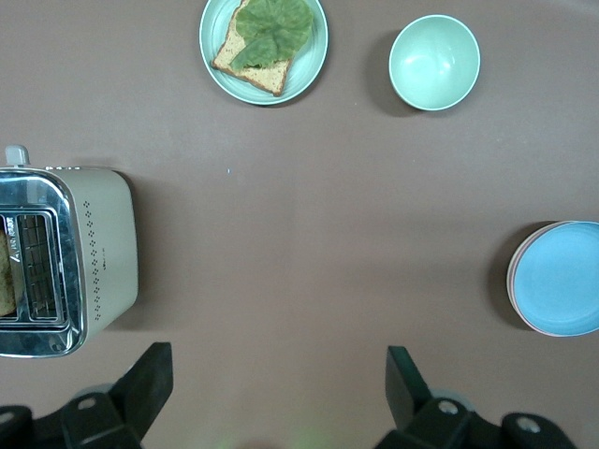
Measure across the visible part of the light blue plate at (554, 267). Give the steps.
Real span ≈ 19.5 cm
Opposite edges: (553, 224), (553, 335)
Apparent span = 335 − 224 = 111 px
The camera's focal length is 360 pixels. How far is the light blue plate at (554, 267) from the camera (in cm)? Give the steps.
Distance = focal length × real span / apparent span = 360 × 19.5 / 111 = 63.2 cm
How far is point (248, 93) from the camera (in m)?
0.578
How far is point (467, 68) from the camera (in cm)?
54.6
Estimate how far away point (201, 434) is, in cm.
68.9
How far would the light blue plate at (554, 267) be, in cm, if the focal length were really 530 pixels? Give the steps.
Distance = focal length × real span / apparent span = 530 × 19.5 / 111 = 93.1 cm
